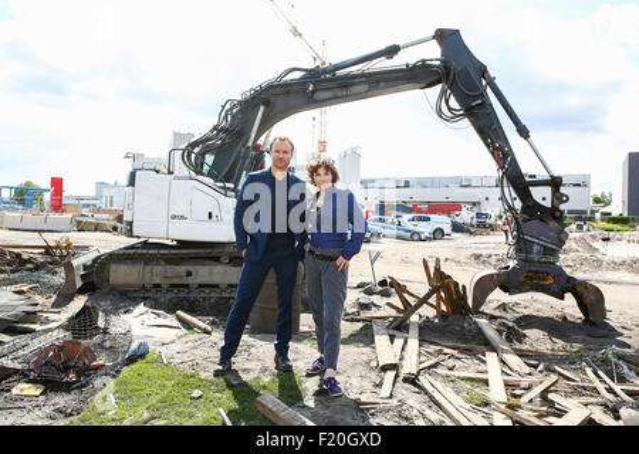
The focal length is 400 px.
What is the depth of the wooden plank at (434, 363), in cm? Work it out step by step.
Edges: (418, 369), (451, 355)
True span ≈ 37.6 cm
Apparent span = √((451 − 418)² + (369 − 355)²) = 36 px
Depth = focal length × true span ÷ apparent span = 400 × 37.6 ÷ 36 = 417.8 cm
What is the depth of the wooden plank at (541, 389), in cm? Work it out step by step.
Edges: (520, 402), (558, 377)
True span ≈ 40.7 cm
Apparent span = √((558 − 520)² + (402 − 377)²) = 45 px
Depth = focal length × true span ÷ apparent span = 400 × 40.7 ÷ 45 = 361.8 cm
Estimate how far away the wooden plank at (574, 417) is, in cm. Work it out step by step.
Edges: (552, 424), (591, 411)
True span ≈ 30.6 cm
Apparent span = √((591 − 552)² + (424 − 411)²) = 41 px
Depth = focal length × true span ÷ apparent span = 400 × 30.6 ÷ 41 = 298.5 cm
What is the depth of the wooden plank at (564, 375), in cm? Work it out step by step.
Edges: (551, 367), (580, 381)
True span ≈ 33.2 cm
Apparent span = √((580 − 551)² + (381 − 367)²) = 32 px
Depth = focal length × true span ÷ apparent span = 400 × 33.2 ÷ 32 = 415.0 cm
